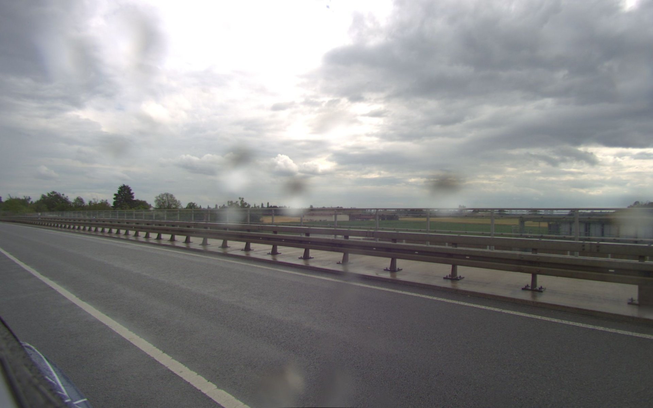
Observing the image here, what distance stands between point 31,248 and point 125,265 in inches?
304

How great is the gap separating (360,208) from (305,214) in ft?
9.03

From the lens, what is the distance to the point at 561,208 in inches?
316

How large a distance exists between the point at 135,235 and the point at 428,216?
14298mm

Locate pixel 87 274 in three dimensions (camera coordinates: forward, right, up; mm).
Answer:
(7749, -5352, -1585)

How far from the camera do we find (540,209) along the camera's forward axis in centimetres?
829

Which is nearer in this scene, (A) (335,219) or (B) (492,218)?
(B) (492,218)

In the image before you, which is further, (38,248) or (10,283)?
(38,248)

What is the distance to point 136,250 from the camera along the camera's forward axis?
12.1 m

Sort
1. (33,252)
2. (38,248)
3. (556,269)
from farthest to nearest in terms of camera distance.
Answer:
1. (38,248)
2. (33,252)
3. (556,269)

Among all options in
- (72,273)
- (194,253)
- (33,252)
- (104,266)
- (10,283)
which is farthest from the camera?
(33,252)

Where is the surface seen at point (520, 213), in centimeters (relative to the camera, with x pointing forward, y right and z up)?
(865, 507, -26)

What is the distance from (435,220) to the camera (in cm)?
1033

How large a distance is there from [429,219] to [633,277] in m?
5.68

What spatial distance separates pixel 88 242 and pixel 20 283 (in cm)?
994

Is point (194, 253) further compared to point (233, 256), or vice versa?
point (194, 253)

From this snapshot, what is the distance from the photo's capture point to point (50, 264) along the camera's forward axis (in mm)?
9197

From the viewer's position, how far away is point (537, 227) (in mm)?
8317

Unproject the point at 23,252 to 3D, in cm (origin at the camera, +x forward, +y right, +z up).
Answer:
(1197, -1050, -172)

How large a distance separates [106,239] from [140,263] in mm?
10428

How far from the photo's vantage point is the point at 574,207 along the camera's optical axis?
7.82 metres

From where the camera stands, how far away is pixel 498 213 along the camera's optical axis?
29.1 ft

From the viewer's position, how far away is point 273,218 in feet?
49.2
